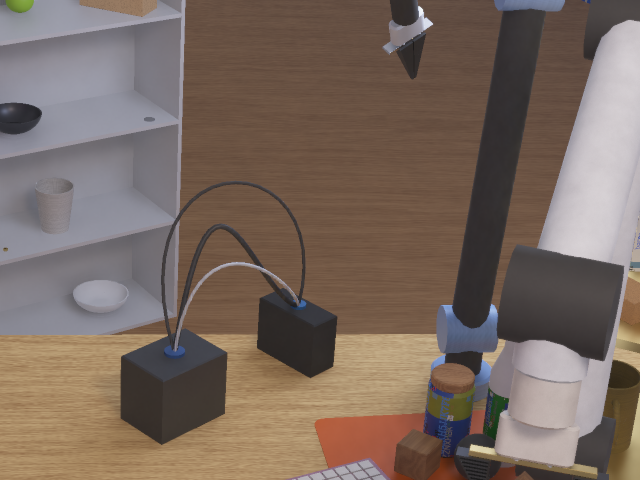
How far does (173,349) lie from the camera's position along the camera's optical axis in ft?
7.264

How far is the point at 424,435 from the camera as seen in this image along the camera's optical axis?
7.145 feet

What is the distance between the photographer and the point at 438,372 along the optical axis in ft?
7.167

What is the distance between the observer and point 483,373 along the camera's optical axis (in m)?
2.364

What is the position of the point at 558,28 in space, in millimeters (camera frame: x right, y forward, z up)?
(912, 5968, 809)

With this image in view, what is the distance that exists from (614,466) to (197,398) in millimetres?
597

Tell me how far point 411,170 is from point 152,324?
3.981ft

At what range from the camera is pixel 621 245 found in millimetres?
1812

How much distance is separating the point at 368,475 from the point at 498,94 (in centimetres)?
54.8

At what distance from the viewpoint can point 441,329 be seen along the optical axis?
233.9 cm

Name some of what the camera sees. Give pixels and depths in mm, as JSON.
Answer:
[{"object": "cube", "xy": [418, 455], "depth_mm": 2142}]

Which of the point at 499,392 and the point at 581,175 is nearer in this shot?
the point at 581,175

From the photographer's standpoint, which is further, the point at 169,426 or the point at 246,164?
the point at 246,164

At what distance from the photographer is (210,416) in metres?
2.256

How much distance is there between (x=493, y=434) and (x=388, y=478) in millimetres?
166

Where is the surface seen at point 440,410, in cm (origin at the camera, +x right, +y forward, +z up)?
(16.8, 217.7, -23.8)

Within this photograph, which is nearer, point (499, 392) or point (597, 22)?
point (597, 22)

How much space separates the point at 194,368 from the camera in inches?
86.22
